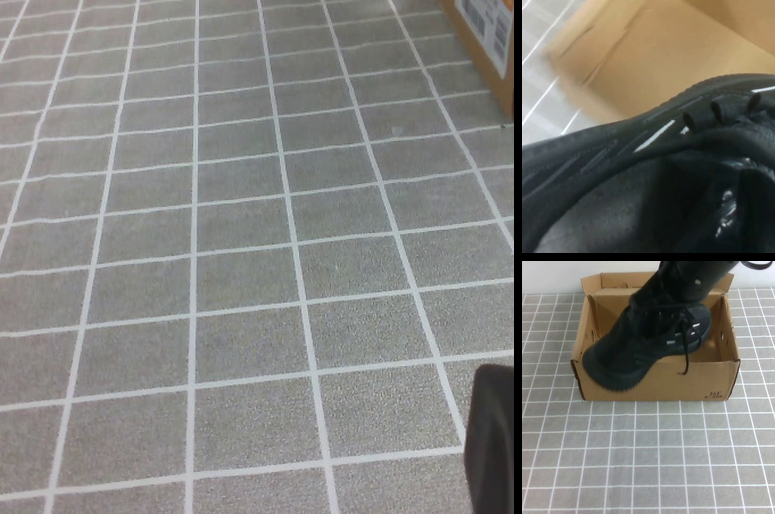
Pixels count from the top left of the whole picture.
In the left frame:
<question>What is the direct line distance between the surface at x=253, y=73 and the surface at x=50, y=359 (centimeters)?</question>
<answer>24.9 cm</answer>
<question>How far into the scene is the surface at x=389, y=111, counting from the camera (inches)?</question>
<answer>16.0 in</answer>
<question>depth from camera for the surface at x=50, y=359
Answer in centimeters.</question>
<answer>29.1 cm</answer>
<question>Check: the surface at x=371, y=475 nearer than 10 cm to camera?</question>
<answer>nope</answer>
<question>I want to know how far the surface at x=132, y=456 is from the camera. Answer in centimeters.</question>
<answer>25.3 cm</answer>
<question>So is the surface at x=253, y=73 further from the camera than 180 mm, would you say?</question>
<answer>yep</answer>
